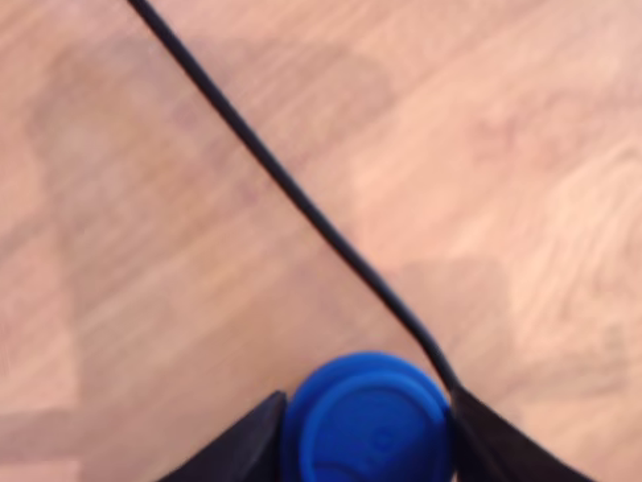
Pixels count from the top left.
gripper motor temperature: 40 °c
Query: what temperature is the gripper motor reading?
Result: 40 °c
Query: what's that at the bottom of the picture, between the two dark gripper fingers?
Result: it's a round, shiny blue thing that looks like a cap or lid.
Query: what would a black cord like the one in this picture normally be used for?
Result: a cord like that is usually a cable for carrying power or data.
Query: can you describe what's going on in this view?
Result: the camera is looking down at a wood-grain surface, and the picture is a bit blurry. a thin black cord runs diagonally from the top left down toward the gripper, which has a round blue object between its fingers.
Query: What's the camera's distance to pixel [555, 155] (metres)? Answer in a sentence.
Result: It's about 0.185 metres away.
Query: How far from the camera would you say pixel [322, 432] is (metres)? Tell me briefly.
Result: 0.106 metres, roughly.
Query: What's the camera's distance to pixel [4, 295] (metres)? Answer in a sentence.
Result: I'd say 0.159 metres.
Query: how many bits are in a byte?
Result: eight bits
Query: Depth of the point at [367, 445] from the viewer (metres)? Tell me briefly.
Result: Maybe 0.107 metres.
